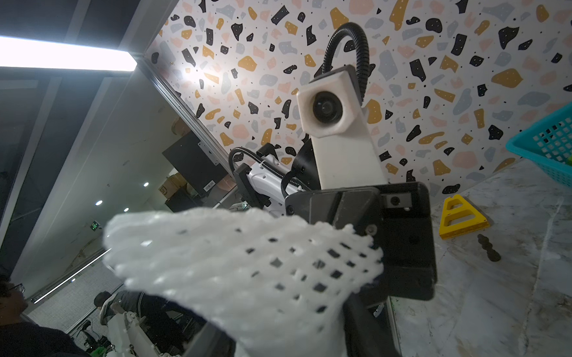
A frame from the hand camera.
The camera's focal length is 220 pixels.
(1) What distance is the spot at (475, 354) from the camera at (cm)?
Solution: 32.1 cm
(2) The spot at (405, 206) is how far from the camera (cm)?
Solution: 14.5 cm
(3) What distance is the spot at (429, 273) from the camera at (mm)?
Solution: 132 mm
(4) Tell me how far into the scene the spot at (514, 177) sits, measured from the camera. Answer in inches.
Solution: 19.7 in
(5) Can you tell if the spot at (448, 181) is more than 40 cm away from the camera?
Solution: yes
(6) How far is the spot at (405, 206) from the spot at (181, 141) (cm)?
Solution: 92.9 cm
